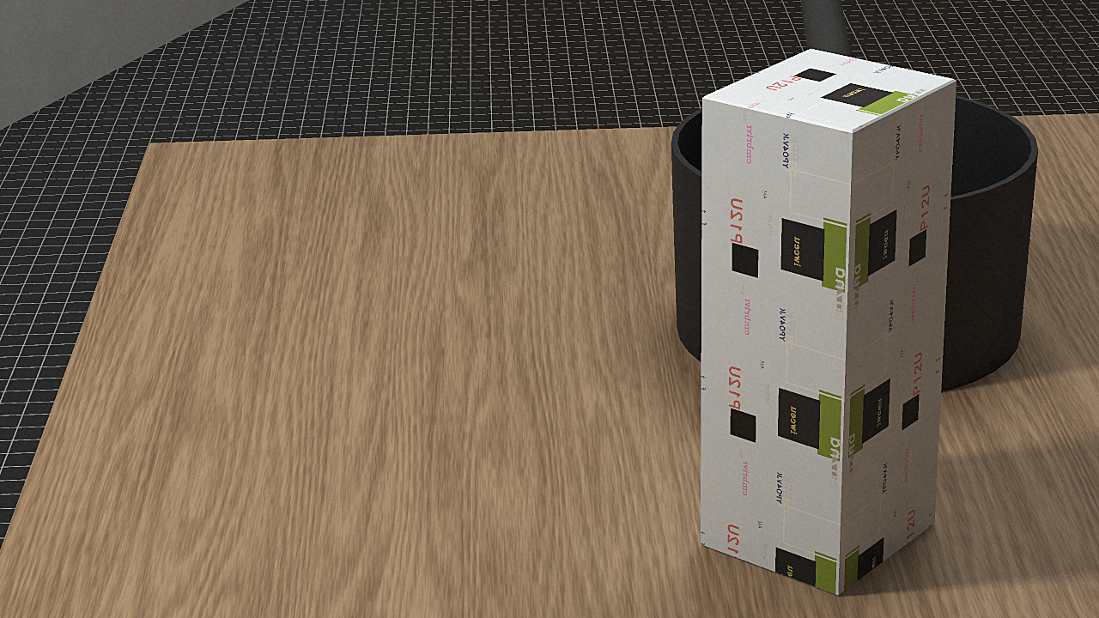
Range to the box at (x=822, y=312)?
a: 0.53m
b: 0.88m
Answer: b
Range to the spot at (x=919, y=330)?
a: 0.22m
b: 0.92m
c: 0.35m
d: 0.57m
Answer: b
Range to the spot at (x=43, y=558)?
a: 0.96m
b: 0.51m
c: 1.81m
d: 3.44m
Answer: a
